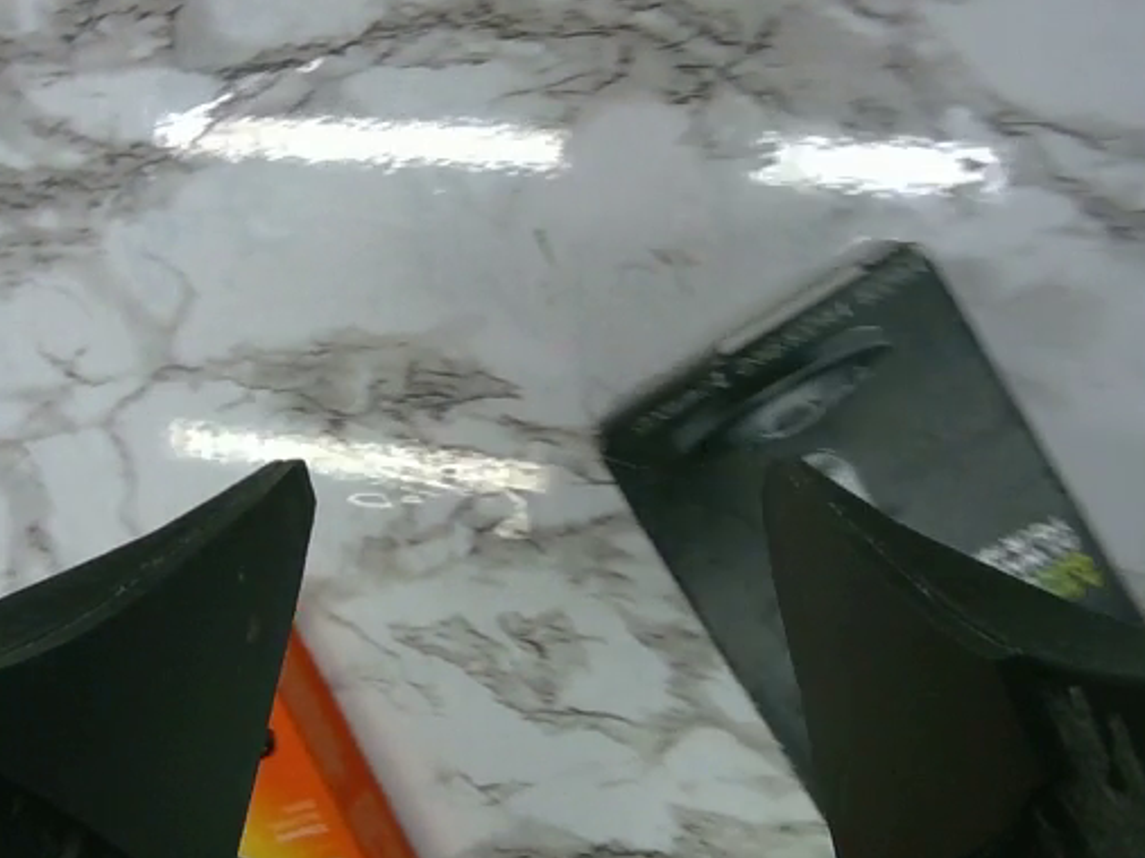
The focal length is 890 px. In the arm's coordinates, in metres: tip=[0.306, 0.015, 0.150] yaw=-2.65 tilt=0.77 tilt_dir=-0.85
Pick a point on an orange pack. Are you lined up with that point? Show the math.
Orange pack: pixel (324, 838)
Where the gripper would land if lowered straight down: (645, 370)
Offset right in the image: about -0.109 m
Offset up in the image: about -0.164 m
Image right, in the arm's axes = (cos(yaw), sin(yaw)) = (cos(-2.65), sin(-2.65)) = (-0.882, -0.472)
Image up, in the arm's axes = (-sin(yaw), cos(yaw)) = (0.472, -0.882)
Move = offset right * image right + offset up * image up = -0.109 * (-0.882, -0.472) + (-0.164) * (0.472, -0.882) = (0.019, 0.196) m
Goal = tip + move = (0.306, 0.015) + (0.019, 0.196) = (0.325, 0.211) m
Distance to move = sqrt(0.019^2 + 0.196^2) = 0.197 m
Lined up (within 0.02 m)? 0.197 >= 0.02, so no
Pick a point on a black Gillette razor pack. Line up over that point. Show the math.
Black Gillette razor pack: pixel (867, 381)
Where the gripper would land if lowered straight down: (645, 370)
Offset right in the image: about 0.063 m
Offset up in the image: about 0.006 m
Image right, in the arm's axes = (cos(yaw), sin(yaw)) = (cos(-2.65), sin(-2.65)) = (-0.882, -0.472)
Image up, in the arm's axes = (-sin(yaw), cos(yaw)) = (0.472, -0.882)
Move = offset right * image right + offset up * image up = 0.063 * (-0.882, -0.472) + 0.006 * (0.472, -0.882) = (-0.053, -0.035) m
Goal = tip + move = (0.306, 0.015) + (-0.053, -0.035) = (0.253, -0.020) m
Distance to move = sqrt((-0.053)^2 + (-0.035)^2) = 0.064 m
Lined up before moving (within 0.02 m)? 0.064 >= 0.02, so no
